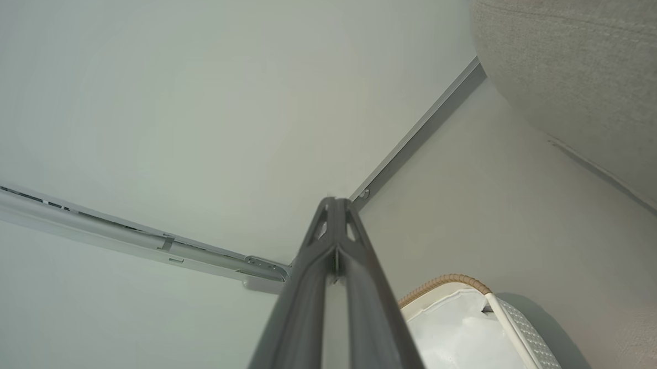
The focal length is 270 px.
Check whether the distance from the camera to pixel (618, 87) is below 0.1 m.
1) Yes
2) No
2)
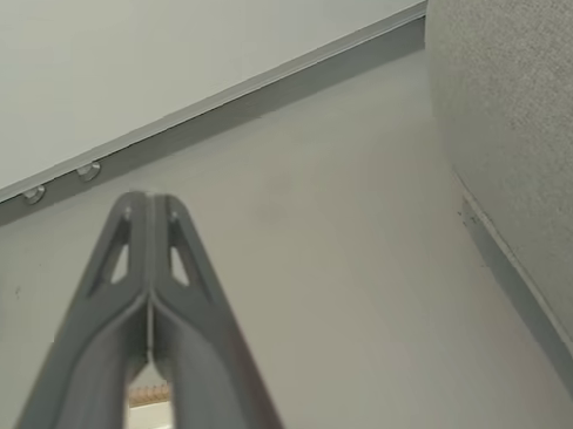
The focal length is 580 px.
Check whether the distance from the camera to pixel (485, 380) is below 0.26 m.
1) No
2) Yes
1)
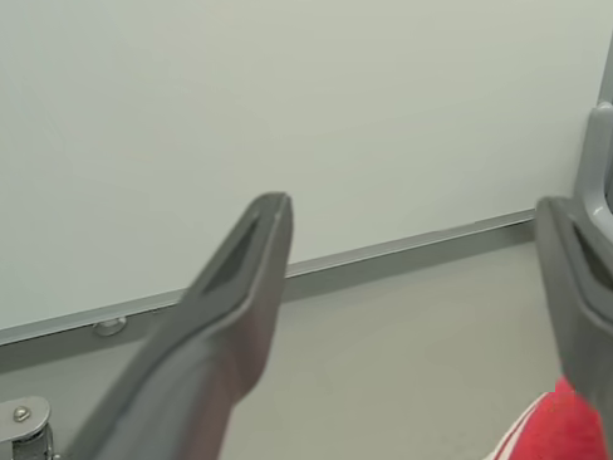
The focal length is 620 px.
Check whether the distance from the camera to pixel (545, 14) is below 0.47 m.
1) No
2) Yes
1)
